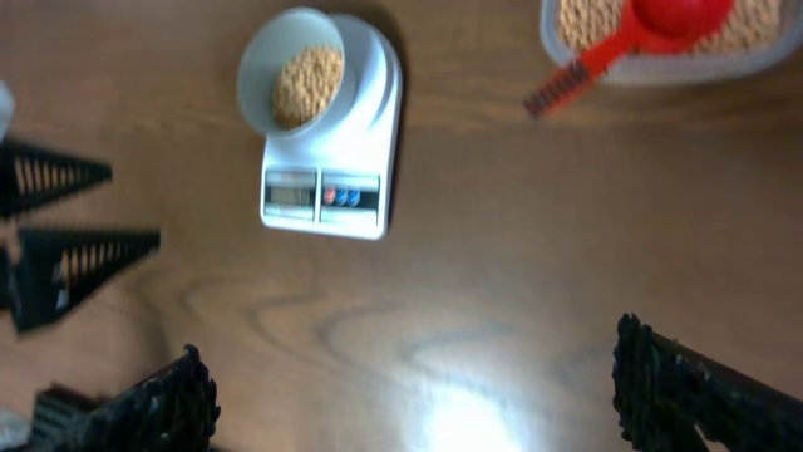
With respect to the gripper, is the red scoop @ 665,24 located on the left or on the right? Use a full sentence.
The side of the gripper that the red scoop @ 665,24 is on is the right.
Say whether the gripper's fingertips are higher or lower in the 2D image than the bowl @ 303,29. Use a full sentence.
In the 2D image, the gripper's fingertips appear lower than the bowl @ 303,29.
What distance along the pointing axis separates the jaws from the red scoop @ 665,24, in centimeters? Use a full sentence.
Along the gripper's pointing direction, the red scoop @ 665,24 lies ahead of the fingertips by 24.6 cm.
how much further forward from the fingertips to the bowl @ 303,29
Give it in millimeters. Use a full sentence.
The forward offset of the bowl @ 303,29 from the gripper's fingertips along the approach axis is 355 mm.
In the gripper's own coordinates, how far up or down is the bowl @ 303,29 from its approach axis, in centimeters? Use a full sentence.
The TCP, moving up or down in the gripper frame to center on the bowl @ 303,29, needs to go 7.9 cm up.
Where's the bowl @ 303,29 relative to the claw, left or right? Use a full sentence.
Measured against the claw, the bowl @ 303,29 lies left.
